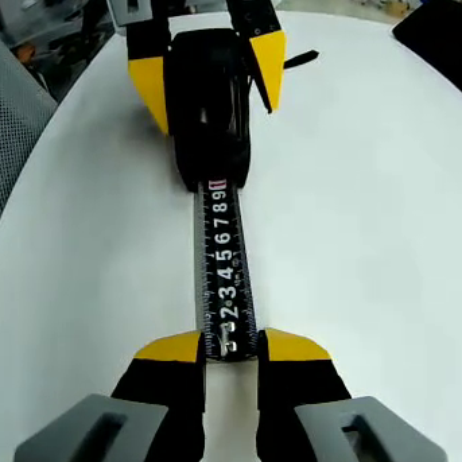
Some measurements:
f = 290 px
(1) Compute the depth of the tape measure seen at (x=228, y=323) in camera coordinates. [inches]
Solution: Around 4.6 inches.
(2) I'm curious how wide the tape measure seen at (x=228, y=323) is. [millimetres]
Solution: About 22 millimetres.
